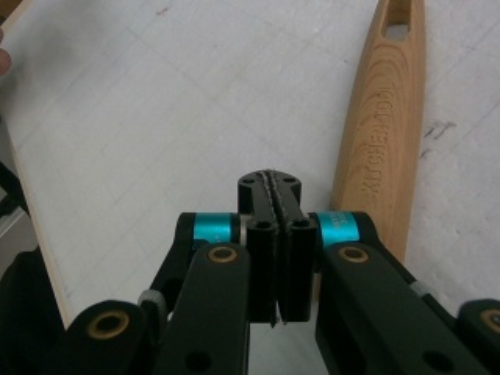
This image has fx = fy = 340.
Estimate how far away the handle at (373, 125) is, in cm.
10.0
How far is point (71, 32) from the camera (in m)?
0.285
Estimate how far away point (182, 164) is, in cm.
16.2
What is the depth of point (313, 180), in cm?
12.7
